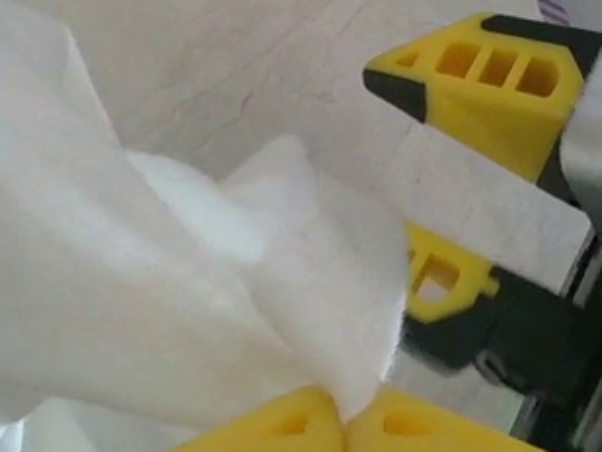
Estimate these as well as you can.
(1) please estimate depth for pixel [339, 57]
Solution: 35.5 centimetres
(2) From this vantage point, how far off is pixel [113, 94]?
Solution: 26.1 centimetres
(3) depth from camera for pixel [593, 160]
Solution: 11.1 centimetres
